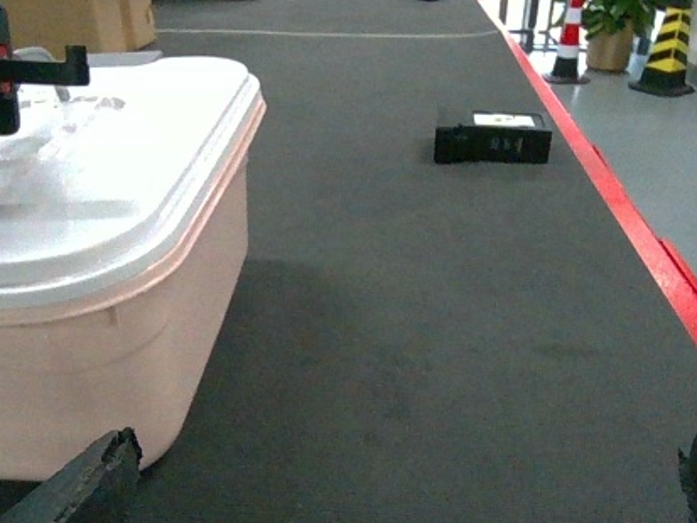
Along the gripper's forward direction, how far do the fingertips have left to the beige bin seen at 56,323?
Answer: 6.5 inches in the pointing direction.
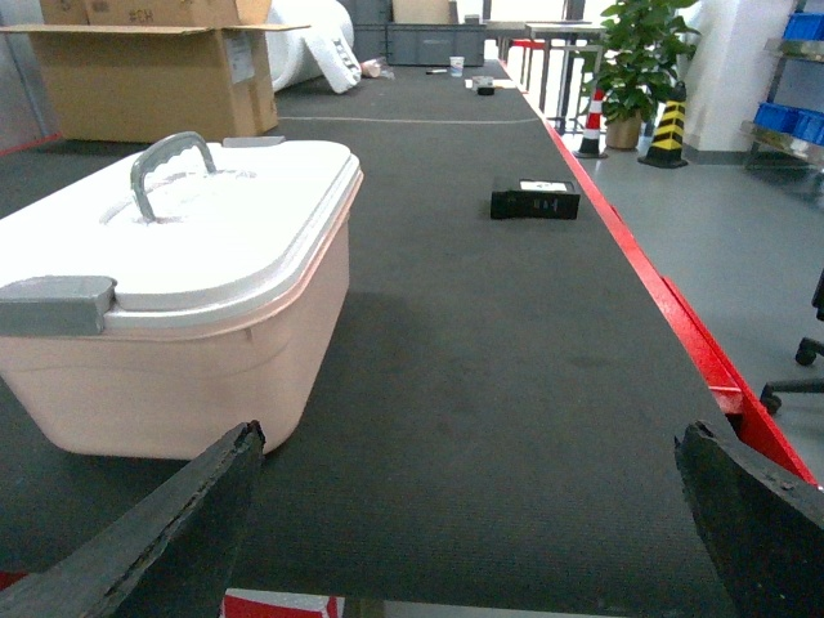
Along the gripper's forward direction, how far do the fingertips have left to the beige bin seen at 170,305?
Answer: 6.3 inches in the pointing direction.
